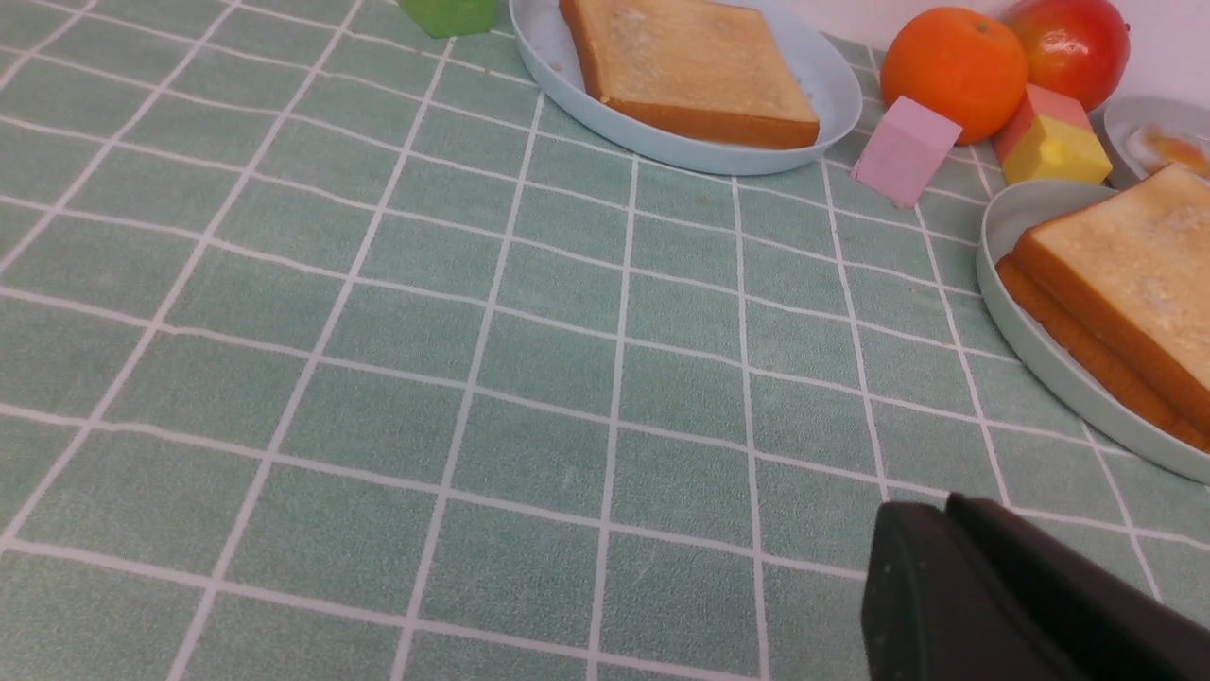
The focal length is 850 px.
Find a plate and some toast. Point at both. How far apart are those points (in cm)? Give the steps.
Plate: at (821, 69), depth ~ 47.5 cm
Toast: at (682, 64), depth ~ 40.7 cm
Difference across the image ~ 8.5 cm
Depth difference = 47.5 - 40.7 = 6.8 cm
Total distance = sqrt(difference across the image**2 + depth difference**2) = sqrt(8.5**2 + 6.8**2) = 10.9 cm
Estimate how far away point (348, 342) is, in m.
0.275
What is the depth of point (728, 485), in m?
0.275
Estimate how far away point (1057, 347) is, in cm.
37.1
